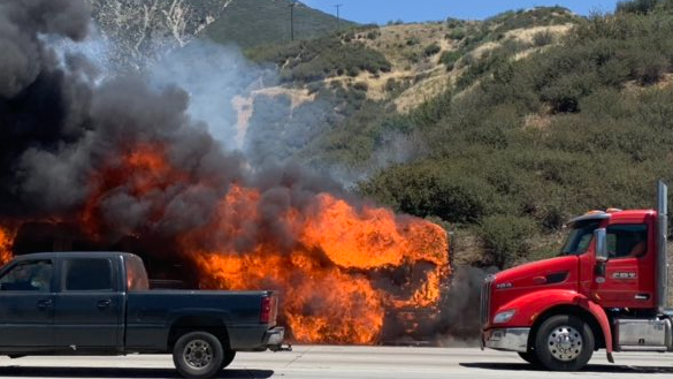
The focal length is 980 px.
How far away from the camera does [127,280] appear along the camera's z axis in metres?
14.4

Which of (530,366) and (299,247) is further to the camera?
(299,247)

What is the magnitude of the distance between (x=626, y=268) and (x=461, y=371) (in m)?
3.30

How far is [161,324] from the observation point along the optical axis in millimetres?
14211

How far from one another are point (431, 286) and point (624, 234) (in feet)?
23.6

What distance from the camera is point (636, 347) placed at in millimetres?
16149

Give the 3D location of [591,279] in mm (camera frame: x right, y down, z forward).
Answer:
(4316, 1516, 16267)

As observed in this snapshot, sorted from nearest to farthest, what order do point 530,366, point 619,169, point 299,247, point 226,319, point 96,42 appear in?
1. point 226,319
2. point 530,366
3. point 299,247
4. point 96,42
5. point 619,169

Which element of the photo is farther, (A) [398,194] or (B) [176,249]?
(A) [398,194]

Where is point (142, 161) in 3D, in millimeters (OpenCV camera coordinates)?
(-4719, -665, 24031)

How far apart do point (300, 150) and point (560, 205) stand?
2214cm

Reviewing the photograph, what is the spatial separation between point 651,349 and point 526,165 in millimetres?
23219

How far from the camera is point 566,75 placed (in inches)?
1936

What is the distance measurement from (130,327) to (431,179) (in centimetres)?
2115

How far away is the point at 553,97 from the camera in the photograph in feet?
156

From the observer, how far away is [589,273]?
16302mm

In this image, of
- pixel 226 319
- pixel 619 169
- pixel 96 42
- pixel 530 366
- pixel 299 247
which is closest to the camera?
pixel 226 319

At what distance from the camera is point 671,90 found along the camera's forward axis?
46.3m

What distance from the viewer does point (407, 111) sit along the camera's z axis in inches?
2257

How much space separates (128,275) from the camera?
1445 cm

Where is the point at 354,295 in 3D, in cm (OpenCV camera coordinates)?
(43, 248, 2280)

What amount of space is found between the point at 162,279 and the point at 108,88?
5.12m

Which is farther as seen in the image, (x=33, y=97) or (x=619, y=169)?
(x=619, y=169)
